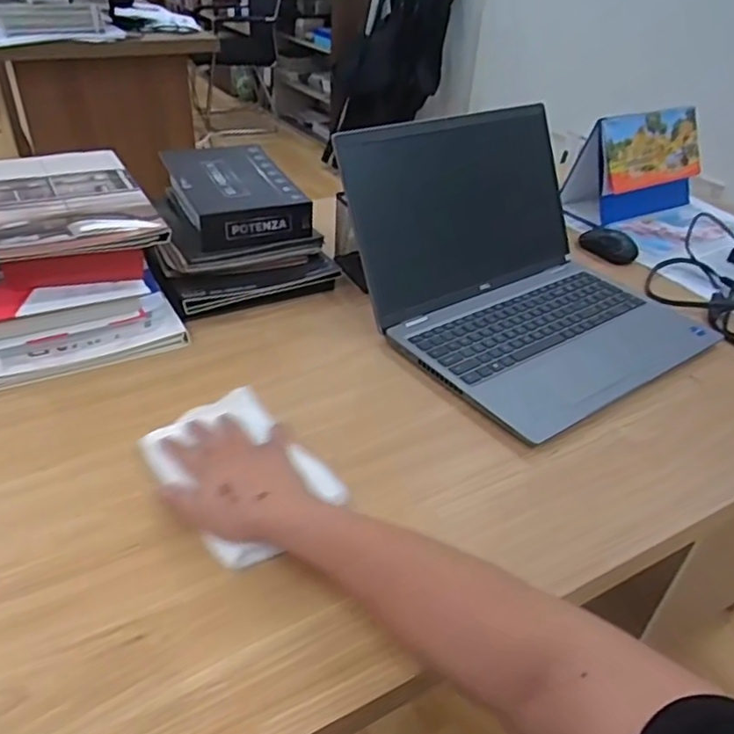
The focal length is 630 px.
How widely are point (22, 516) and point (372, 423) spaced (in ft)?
1.156

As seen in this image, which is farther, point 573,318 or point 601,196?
point 601,196

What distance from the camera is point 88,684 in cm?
40.0

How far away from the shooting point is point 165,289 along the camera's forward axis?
753 mm

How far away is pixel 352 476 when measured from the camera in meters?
0.720

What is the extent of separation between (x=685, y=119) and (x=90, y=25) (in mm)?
1790

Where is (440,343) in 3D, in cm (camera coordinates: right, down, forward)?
(8.4, -2.7, 72.2)

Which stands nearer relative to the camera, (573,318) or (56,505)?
(56,505)

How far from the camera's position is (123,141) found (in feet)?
7.166

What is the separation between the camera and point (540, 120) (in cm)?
87.8

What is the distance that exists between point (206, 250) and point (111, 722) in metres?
0.530

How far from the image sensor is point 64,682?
0.399 m

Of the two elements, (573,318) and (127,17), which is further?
(127,17)

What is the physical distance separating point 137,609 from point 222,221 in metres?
0.470

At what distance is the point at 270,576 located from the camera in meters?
0.462

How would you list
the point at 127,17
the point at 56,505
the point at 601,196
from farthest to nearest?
the point at 127,17 > the point at 601,196 > the point at 56,505

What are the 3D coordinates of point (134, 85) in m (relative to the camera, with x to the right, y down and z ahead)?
(-0.773, -0.936, 2.133)

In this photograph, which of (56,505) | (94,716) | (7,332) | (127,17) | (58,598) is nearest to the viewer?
(94,716)

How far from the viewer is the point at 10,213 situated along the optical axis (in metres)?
0.667

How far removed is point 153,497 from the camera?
1.734 feet

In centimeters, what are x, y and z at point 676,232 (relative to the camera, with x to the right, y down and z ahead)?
(48.4, -21.0, 100.4)

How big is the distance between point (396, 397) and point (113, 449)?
29.2cm

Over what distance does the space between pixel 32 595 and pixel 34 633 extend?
1.29 inches
